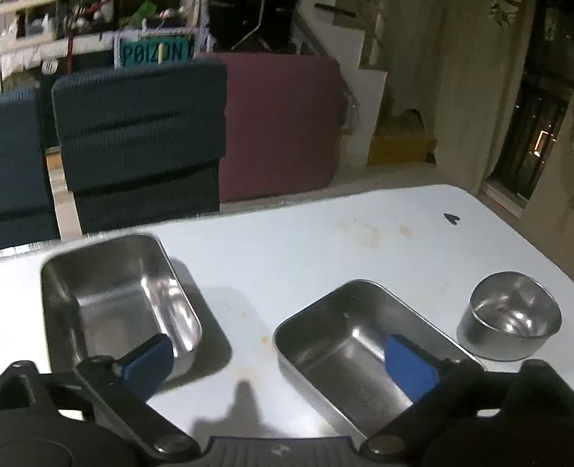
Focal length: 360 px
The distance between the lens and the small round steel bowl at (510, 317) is 310 mm.
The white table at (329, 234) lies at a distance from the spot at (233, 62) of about 1311 mm.
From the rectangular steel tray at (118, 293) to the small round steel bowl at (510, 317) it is 376 mm.
